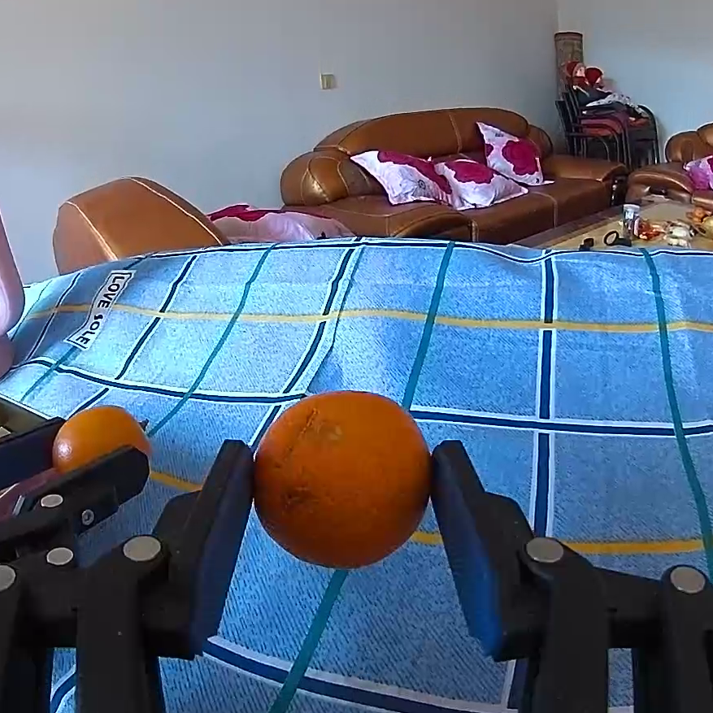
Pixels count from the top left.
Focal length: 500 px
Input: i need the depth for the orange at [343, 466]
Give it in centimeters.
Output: 10.8 centimeters
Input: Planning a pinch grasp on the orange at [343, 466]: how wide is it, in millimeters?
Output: 41 millimeters
